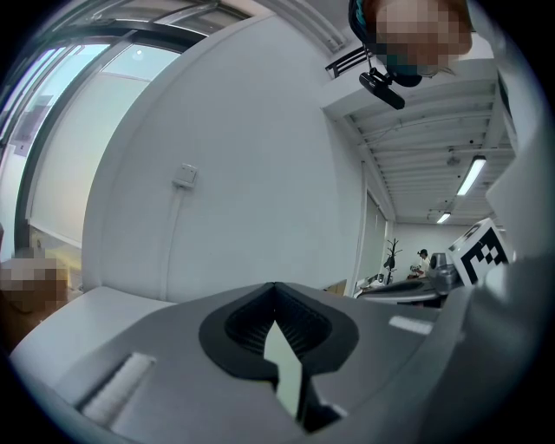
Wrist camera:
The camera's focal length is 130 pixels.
estimated depth of point 335,113 ... 43 inches.
estimated depth of point 303,241 ... 34 inches.
estimated depth of point 385,160 ... 71 inches.
estimated depth of the plain white wall at 260,156 ... 26 inches.
